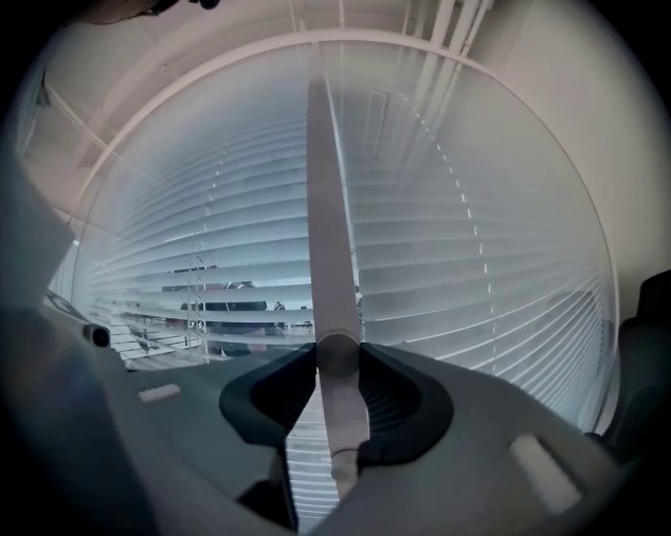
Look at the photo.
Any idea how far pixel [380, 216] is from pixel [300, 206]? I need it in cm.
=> 8.7 cm
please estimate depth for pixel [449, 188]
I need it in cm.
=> 16.2 cm
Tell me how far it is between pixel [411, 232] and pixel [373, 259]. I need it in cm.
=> 5.1 cm
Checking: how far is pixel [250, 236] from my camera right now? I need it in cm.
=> 16.5 cm
